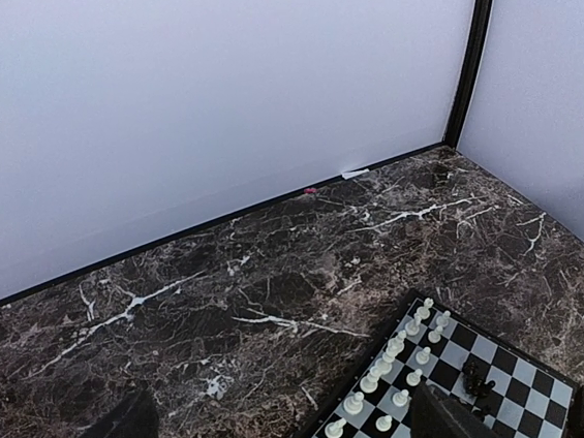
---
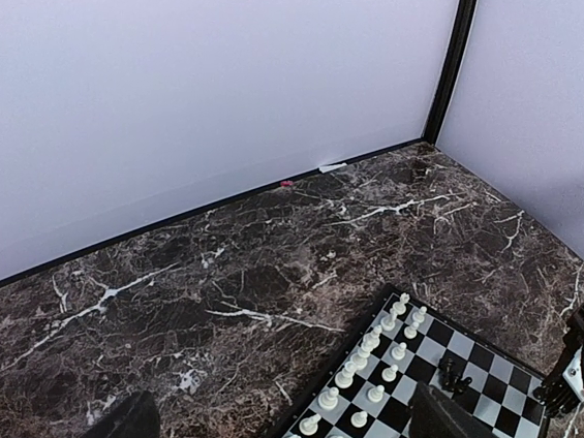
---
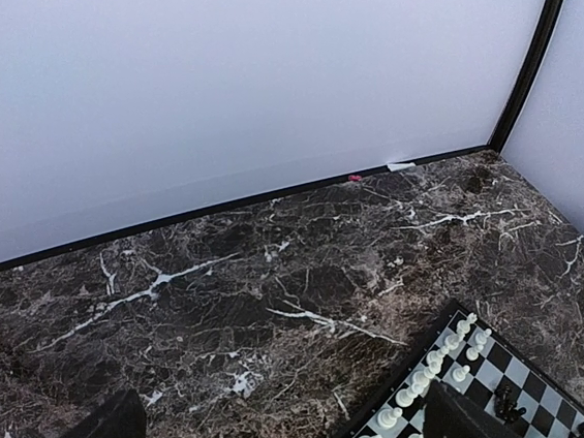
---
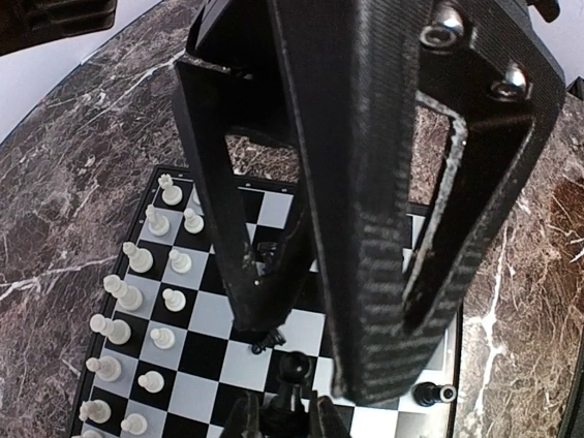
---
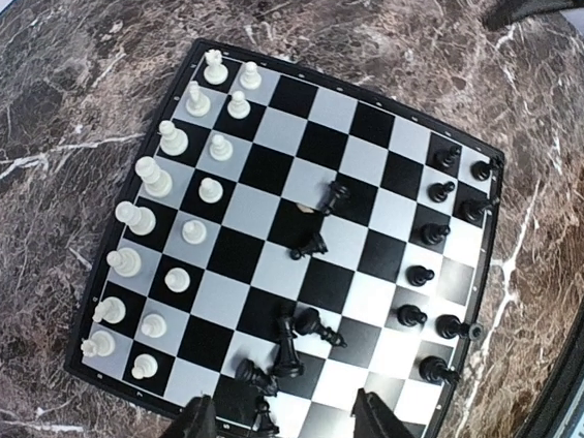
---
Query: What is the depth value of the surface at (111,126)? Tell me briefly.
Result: Close to 25.6 cm.
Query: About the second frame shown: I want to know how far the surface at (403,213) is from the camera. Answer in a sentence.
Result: The surface at (403,213) sits about 59.4 cm away.
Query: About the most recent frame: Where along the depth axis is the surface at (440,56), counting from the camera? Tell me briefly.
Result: Roughly 30.5 cm.
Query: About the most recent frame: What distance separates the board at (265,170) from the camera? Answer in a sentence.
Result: The board at (265,170) sits about 24.5 cm away.
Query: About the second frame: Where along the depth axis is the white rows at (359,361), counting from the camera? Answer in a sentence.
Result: The camera is 35.6 cm from the white rows at (359,361).
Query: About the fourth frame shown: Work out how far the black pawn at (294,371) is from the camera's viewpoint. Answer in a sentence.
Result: It's about 8.7 cm away.
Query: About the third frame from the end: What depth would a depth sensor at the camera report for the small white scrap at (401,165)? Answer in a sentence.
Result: That's 63.9 cm.
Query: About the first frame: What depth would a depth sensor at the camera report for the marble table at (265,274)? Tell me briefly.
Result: Estimated at 48.1 cm.
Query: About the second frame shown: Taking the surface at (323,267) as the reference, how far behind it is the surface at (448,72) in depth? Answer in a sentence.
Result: I'd say 26.8 cm.
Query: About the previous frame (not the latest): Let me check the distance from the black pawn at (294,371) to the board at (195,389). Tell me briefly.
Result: Best guess: 17.1 cm.
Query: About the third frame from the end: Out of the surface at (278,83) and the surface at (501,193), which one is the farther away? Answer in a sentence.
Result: The surface at (501,193), it's more distant.
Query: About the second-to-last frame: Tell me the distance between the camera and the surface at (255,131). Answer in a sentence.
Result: That's 10.9 cm.
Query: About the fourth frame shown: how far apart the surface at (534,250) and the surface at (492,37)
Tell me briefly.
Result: Best guess: 32.9 cm.
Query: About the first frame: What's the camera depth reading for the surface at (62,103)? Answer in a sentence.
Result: It's 34.7 cm away.
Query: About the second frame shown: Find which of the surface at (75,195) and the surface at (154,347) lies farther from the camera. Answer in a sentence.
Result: The surface at (75,195) is farther.
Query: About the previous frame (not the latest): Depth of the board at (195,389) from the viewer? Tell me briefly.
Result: Roughly 22.3 cm.
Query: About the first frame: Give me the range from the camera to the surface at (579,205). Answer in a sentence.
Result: Its depth is about 60.8 cm.
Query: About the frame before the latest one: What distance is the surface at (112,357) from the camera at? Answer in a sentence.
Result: Its depth is about 22.6 cm.
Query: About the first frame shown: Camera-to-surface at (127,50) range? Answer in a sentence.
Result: I'd say 35.8 cm.
